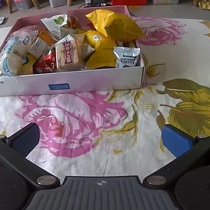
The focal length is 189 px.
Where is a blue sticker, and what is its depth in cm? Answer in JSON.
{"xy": [59, 87], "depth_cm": 27.9}
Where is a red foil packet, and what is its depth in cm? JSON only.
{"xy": [45, 65], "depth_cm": 27.7}
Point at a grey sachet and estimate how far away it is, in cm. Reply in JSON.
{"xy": [127, 58], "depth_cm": 26.7}
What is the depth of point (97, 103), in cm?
27.7
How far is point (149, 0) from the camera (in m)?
1.162
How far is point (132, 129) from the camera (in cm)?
24.7
